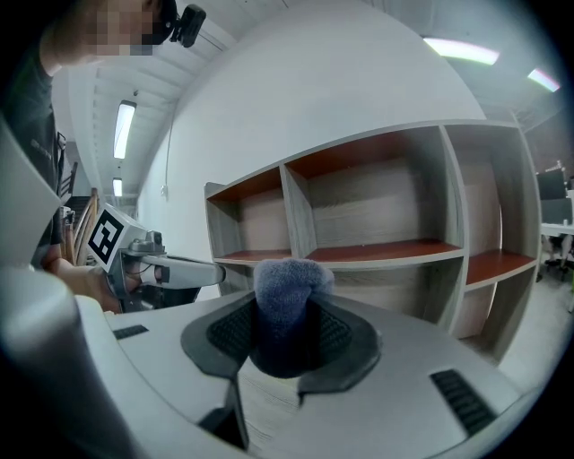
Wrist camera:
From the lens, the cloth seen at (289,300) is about 83 mm away.
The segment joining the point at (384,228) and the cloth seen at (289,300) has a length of 324 mm.
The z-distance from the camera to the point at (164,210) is 1100 mm.
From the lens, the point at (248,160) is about 496 mm away.
